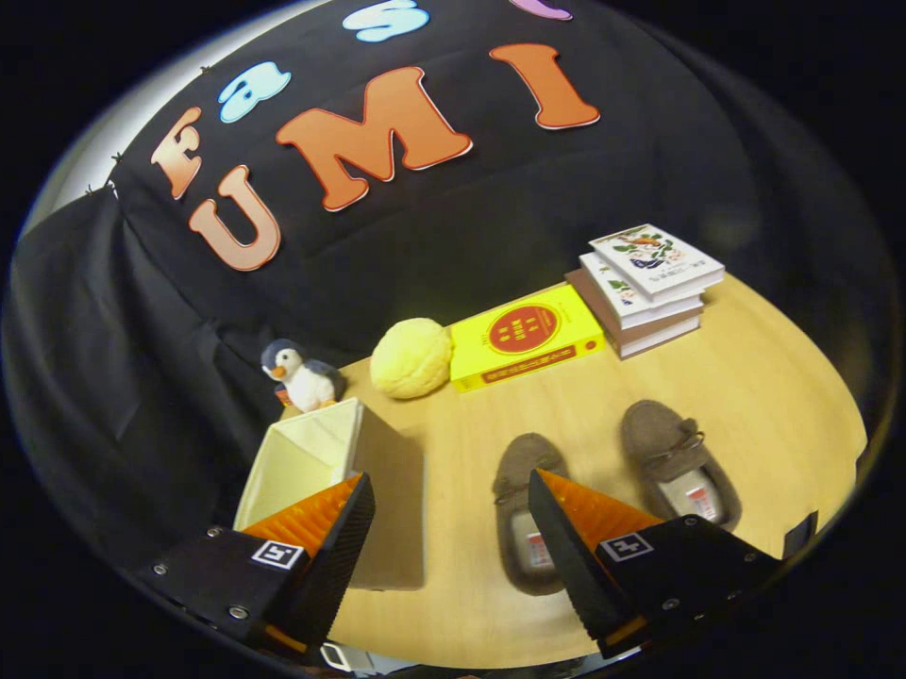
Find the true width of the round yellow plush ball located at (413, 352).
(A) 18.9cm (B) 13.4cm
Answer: (B)
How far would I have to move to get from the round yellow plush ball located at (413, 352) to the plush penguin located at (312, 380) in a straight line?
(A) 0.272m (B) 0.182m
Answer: (A)
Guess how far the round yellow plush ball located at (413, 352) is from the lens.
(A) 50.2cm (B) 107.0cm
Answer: (A)
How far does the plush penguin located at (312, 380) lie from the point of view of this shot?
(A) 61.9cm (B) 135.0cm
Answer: (A)
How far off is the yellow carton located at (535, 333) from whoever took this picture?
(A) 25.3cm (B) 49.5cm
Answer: (B)
